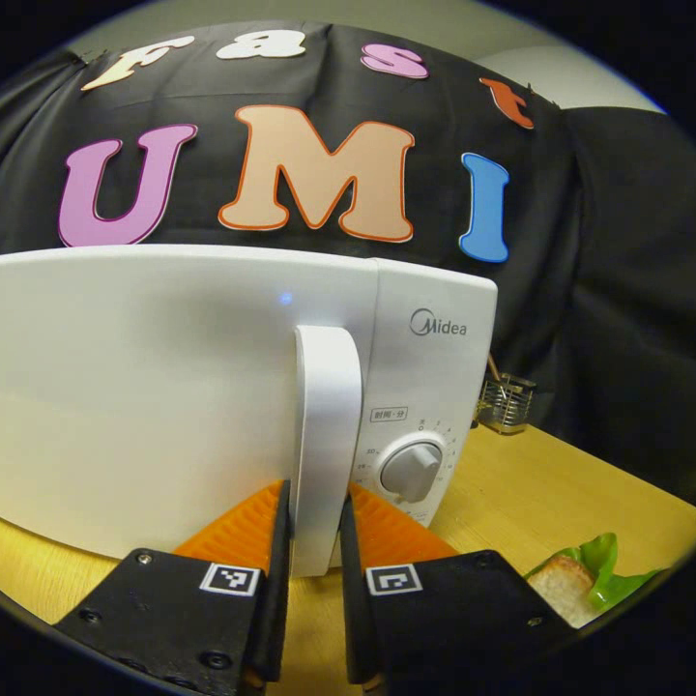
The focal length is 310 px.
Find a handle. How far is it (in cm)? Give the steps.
Pixel: (327, 425)
Opposite edges: (298, 451), (354, 452)
Span in pixels = √((354 − 298)² + (452 − 451)²) = 56 px
Actual span ≈ 2.0 cm
Distance from the camera = focal length × actual span / span in pixels = 310 × 2.0 / 56 = 11.1 cm
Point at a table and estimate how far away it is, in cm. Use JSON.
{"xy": [528, 492], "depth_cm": 27.6}
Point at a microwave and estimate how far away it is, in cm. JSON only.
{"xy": [141, 387], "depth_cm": 11.5}
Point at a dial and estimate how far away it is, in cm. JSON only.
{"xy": [412, 471], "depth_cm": 14.1}
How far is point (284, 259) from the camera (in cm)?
11.4
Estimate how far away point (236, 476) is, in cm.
13.2
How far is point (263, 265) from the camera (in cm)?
11.2
